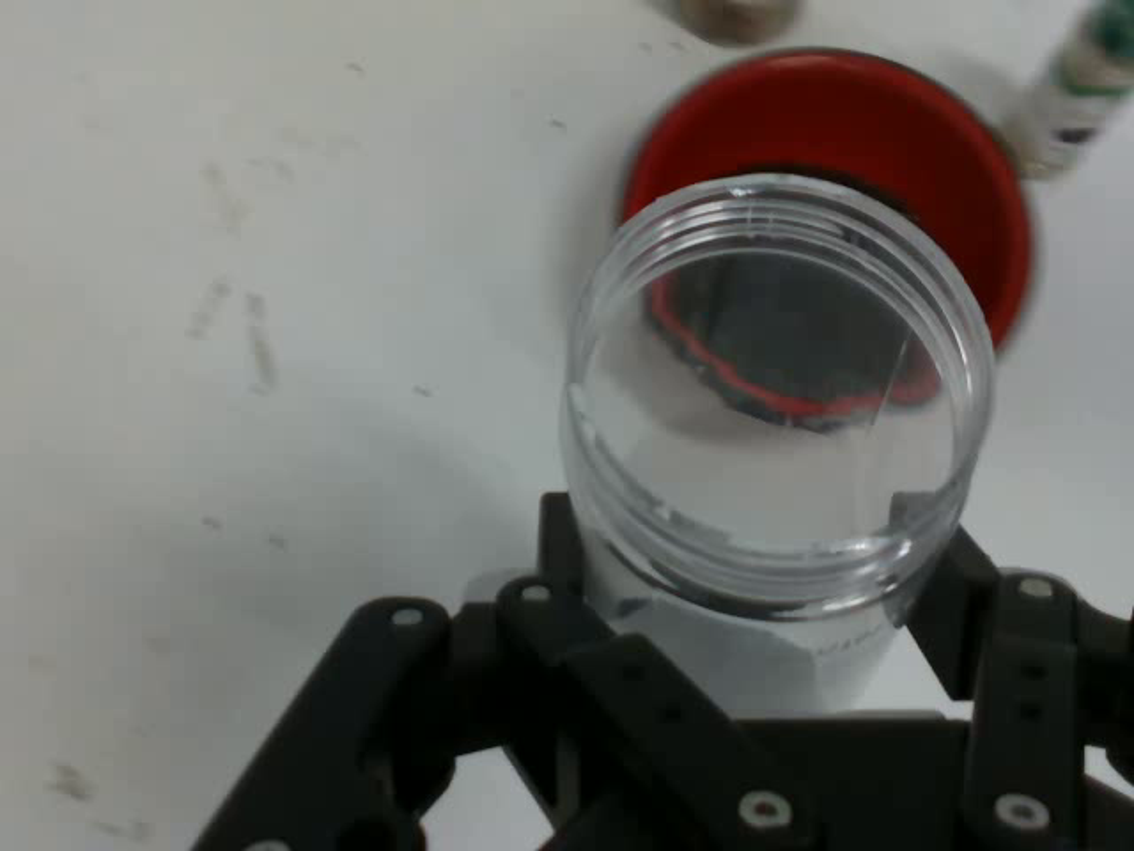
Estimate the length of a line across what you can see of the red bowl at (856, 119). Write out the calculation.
Physical span ~ 14.0 cm
Opposite edges: (670, 109), (1030, 232)
Span in the image = sqrt((1030 - 670)**2 + (232 - 109)**2) = 380 px
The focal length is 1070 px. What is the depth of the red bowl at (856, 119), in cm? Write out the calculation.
Distance from the camera = focal length * physical span / span in the image = 1070 * 14.0 / 380 = 39.4 cm
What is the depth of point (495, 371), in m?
0.44
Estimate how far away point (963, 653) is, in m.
0.16
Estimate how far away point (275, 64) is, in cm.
47.9
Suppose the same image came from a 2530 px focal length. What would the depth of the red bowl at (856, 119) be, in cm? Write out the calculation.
Distance from the camera = focal length * physical span / span in the image = 2530 * 14.0 / 380 = 93.2 cm
